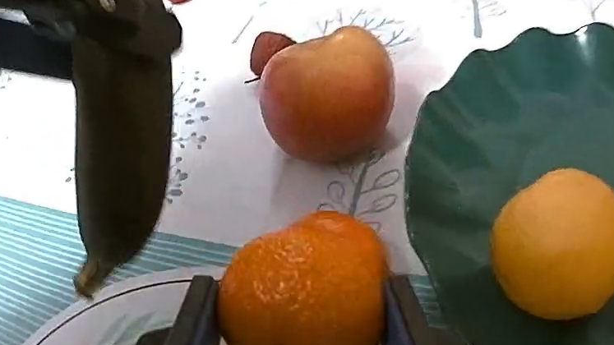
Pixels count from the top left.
Suppose the lens is sharp at the distance of the apple. Is the orange mandarin at pixel x=304, y=300 blurry from being behind the focus or in front of the focus?
In front of the focus.
If the orange mandarin at pixel x=304, y=300 and the apple swapped places, would the orange mandarin at pixel x=304, y=300 look bigger to the camera afterward?
No.
Would the left arm have the shorter reach to the green scalloped plate at pixel x=586, y=76, if arms stood at the photo's left and right edges?
No.
